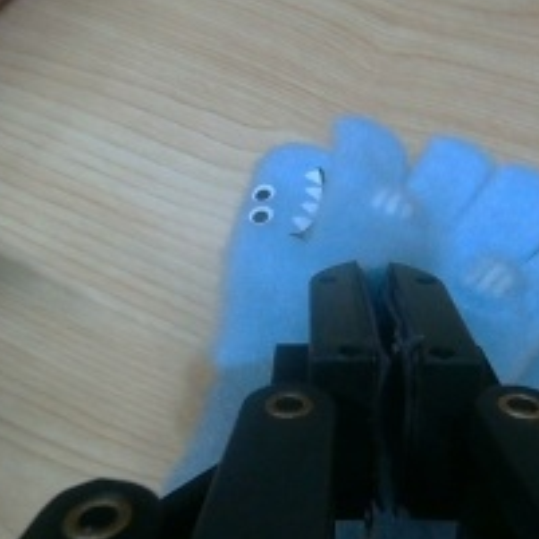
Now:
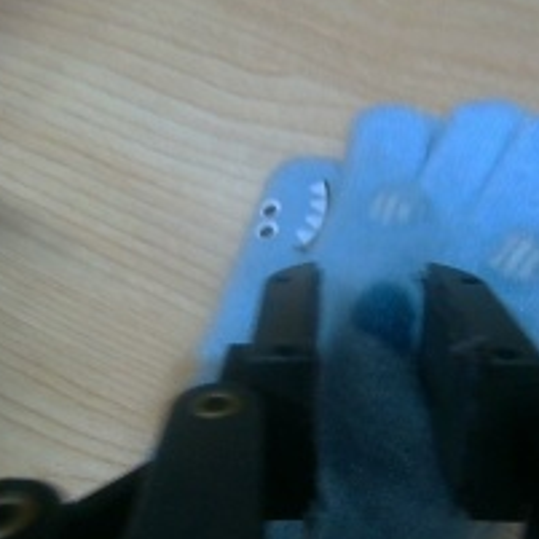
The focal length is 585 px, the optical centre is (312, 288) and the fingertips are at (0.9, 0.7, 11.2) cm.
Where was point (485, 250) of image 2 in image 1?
[462, 269]
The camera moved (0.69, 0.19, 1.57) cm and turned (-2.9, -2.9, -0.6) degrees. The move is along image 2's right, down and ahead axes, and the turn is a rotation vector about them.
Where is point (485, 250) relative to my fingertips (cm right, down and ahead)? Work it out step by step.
Same point in image 1: (462, 269)
Lens distortion: small
Without the rotation = (462, 269) rotated by (2.9, 2.9, 0.6) degrees = (495, 241)
Parallax in x = 495 - 485 = 10 px
Pixels from centre = 495 - 312 = 183 px
Depth = (focal length * move right - pixels from centre * move ahead) / parallax = (585 * 0.69 - 183 * 1.57) / 10 = (403.65 - 287.31) / 10 = 116.34 / 10 = 11.6 cm
Right of the camera = (x - centre x) * depth / focal length = (485 - 312) * 11.6 / 585 = 3.4 cm
Down from the camera = (y - centre y) * depth / focal length = (250 - 288) * 11.6 / 585 = -0.8 cm
From the fingertips = (right, down, depth) - fingertips = (3.4, -0.8, 11.6) - (0.9, 0.7, 11.2) = (2.5, -1.5, 0.4) cm
If I closed now, would that point be between the fingertips? maybe
